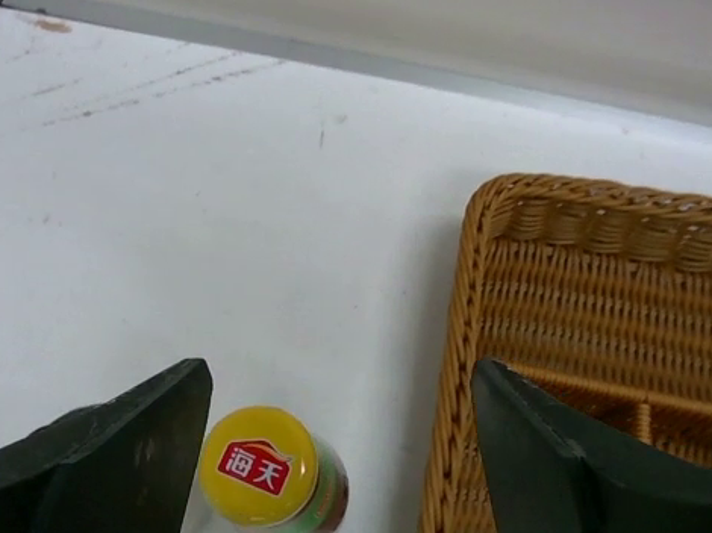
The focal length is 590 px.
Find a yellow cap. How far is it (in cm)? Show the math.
Pixel: (258, 465)
Opposite edges: (258, 406), (258, 524)
Apparent size = 524 - 406 = 118 px
Actual size: about 3.2 cm
Distance from the camera = focal length * actual size / apparent size = 590 * 3.2 / 118 = 16.0 cm
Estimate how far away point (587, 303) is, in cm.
38.2
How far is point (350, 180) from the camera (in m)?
0.421
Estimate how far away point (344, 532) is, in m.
0.334
